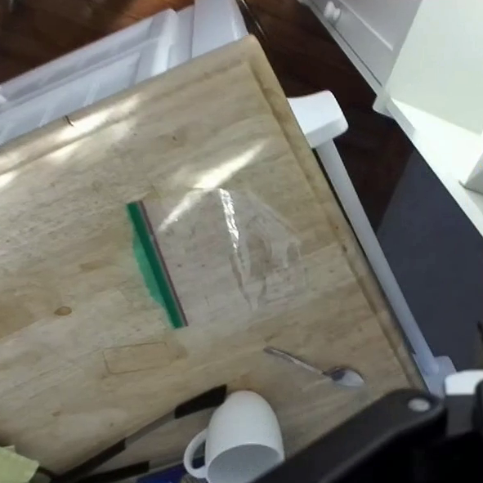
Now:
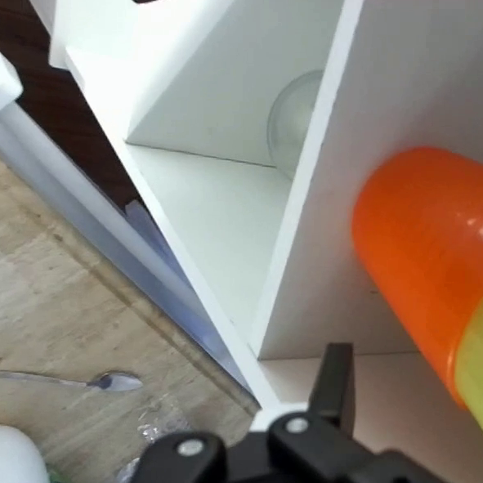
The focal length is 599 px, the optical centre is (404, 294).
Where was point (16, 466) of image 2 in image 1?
[264, 428]
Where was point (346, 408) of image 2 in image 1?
on the gripper
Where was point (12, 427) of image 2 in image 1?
[260, 395]
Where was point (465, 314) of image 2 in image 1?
moved
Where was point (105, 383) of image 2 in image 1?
[337, 376]
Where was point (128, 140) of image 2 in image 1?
[466, 184]
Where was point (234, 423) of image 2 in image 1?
hidden
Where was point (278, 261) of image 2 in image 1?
out of view
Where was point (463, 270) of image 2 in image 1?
moved
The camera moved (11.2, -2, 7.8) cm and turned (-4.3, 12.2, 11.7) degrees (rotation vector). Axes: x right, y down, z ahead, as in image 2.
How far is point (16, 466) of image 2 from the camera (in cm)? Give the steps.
In image 1: (264, 428)
Lens distortion: small
With the camera's turn undone = (264, 428) rotated by (4.3, -12.2, -11.7) degrees = (153, 430)
Parallax in x = 153 − 16 = 137 px
Pixels from centre = 153 − 404 = -251 px
Depth = (focal length × move right − pixels from centre × move ahead) ÷ parallax = (599 × 11.2 − (-251) × 7.8) ÷ 137 = (6708.8 − (-1957.8)) ÷ 137 = 8666.6 ÷ 137 = 63.3 cm
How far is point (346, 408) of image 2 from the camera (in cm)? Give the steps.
In image 1: it moves with the camera, so can't triangulate
Depth by eye ≈ 13.5 cm
